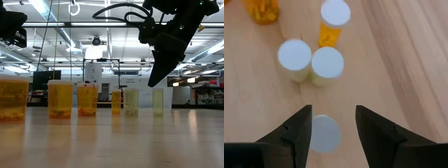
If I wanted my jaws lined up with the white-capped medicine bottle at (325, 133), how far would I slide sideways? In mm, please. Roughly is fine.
Left 8 millimeters
